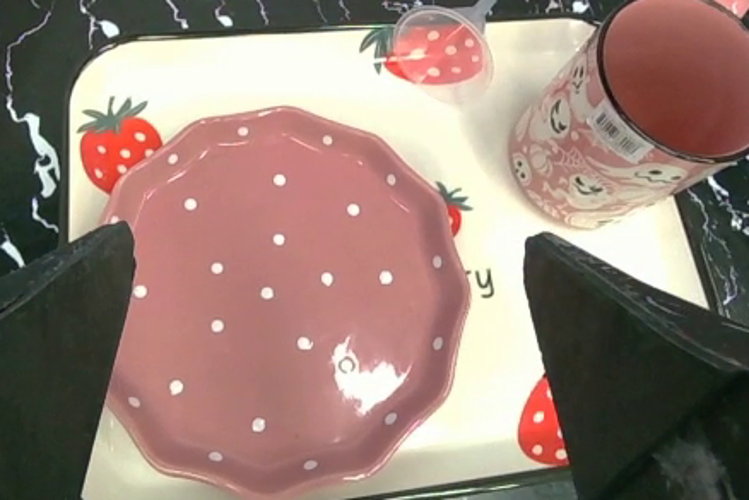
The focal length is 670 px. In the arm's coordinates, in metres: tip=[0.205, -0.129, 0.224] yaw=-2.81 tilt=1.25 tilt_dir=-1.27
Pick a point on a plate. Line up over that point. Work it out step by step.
Plate: pixel (298, 309)
Spot straight below the gripper: (294, 343)
Gap right in the picture ≈ 0.002 m
Gap up in the picture ≈ 0.018 m
Picture right, in the arm's axes = (cos(yaw), sin(yaw)) = (cos(-2.81), sin(-2.81)) = (-0.946, -0.326)
Picture up, in the arm's axes = (-sin(yaw), cos(yaw)) = (0.326, -0.946)
Move = gap right × picture right + gap up × picture up = 0.002 × (-0.946, -0.326) + 0.018 × (0.326, -0.946) = (0.004, -0.018) m
Target = tip + move = (0.205, -0.129) + (0.004, -0.018) = (0.209, -0.147) m
Distance to move = √(0.004² + (-0.018)²) = 0.018 m
Lined up already (within 0.02 m)? 0.018 < 0.02, so yes
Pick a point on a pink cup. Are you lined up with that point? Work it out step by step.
Pink cup: pixel (664, 100)
Spot straight below the gripper: (294, 343)
Gap right in the picture ≈ 0.169 m
Gap up in the picture ≈ 0.107 m
Picture right, in the arm's axes = (cos(yaw), sin(yaw)) = (cos(-2.81), sin(-2.81)) = (-0.946, -0.326)
Picture up, in the arm's axes = (-sin(yaw), cos(yaw)) = (0.326, -0.946)
Move = gap right × picture right + gap up × picture up = 0.169 × (-0.946, -0.326) + 0.107 × (0.326, -0.946) = (-0.125, -0.156) m
Target = tip + move = (0.205, -0.129) + (-0.125, -0.156) = (0.080, -0.285) m
Distance to move = √((-0.125)² + (-0.156)²) = 0.200 m
Lined up (within 0.02 m)? 0.200 ≥ 0.02, so no
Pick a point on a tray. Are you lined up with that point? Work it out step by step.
Tray: pixel (192, 77)
Spot straight below the gripper: (294, 343)
Gap right in the picture ≈ -0.065 m
Gap up in the picture ≈ 0.151 m
Picture right, in the arm's axes = (cos(yaw), sin(yaw)) = (cos(-2.81), sin(-2.81)) = (-0.946, -0.326)
Picture up, in the arm's axes = (-sin(yaw), cos(yaw)) = (0.326, -0.946)
Move = gap right × picture right + gap up × picture up = -0.065 × (-0.946, -0.326) + 0.151 × (0.326, -0.946) = (0.111, -0.122) m
Target = tip + move = (0.205, -0.129) + (0.111, -0.122) = (0.316, -0.251) m
Distance to move = √(0.111² + (-0.122)²) = 0.165 m
Lined up (within 0.02 m)? 0.165 ≥ 0.02, so no
